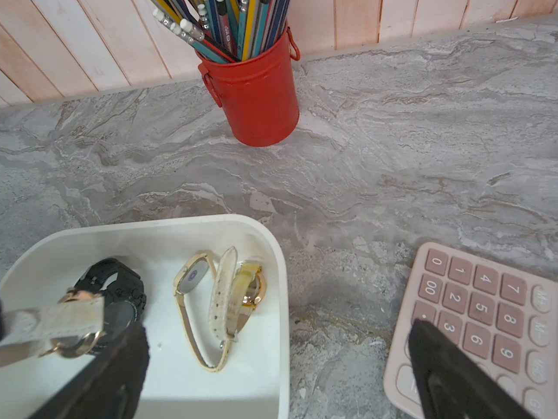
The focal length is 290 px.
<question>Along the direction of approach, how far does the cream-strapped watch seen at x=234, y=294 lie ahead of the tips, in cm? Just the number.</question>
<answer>9.4</answer>
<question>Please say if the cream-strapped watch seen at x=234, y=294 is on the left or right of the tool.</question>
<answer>left</answer>
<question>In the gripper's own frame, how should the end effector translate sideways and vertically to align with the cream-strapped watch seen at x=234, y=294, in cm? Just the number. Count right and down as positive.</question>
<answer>[-3.7, 8.4]</answer>
